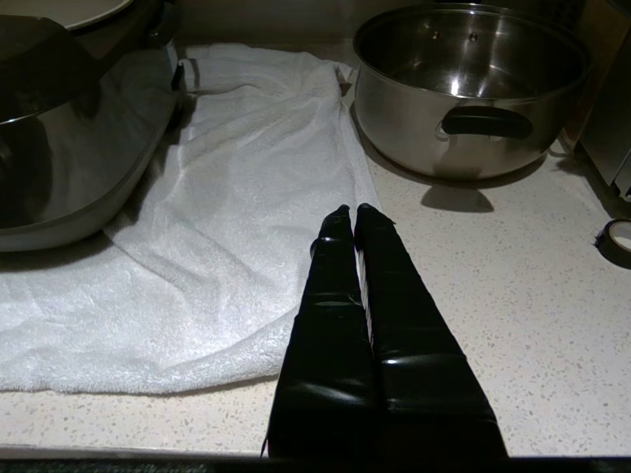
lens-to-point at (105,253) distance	39.2 centimeters.
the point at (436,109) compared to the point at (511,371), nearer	The point at (511,371).
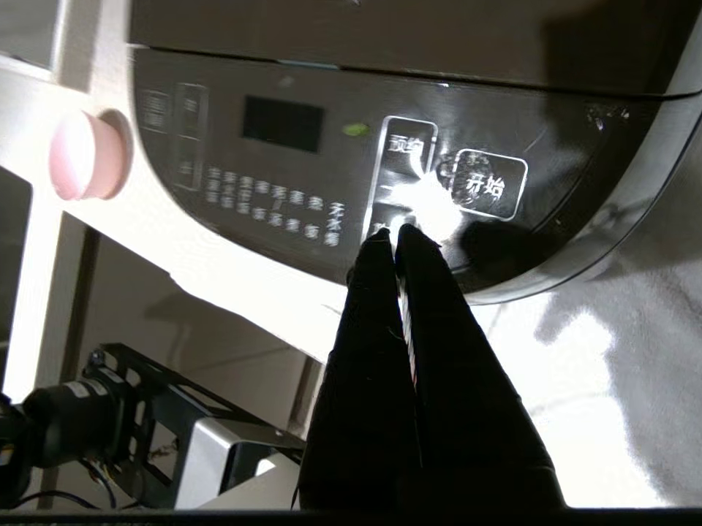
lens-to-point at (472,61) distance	13.3 centimeters.
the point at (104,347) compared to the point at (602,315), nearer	The point at (602,315).
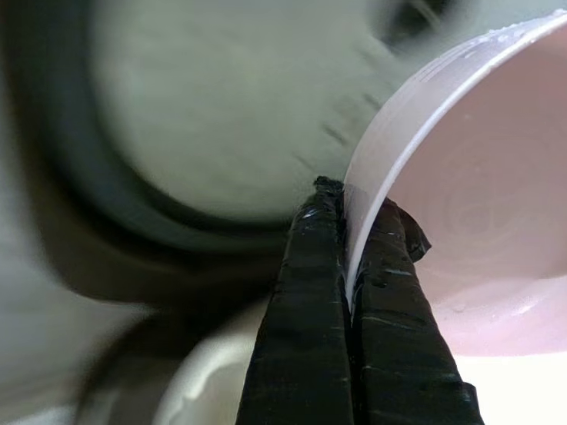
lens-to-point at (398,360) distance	8.1 centimeters.
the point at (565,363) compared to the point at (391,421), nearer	The point at (391,421).
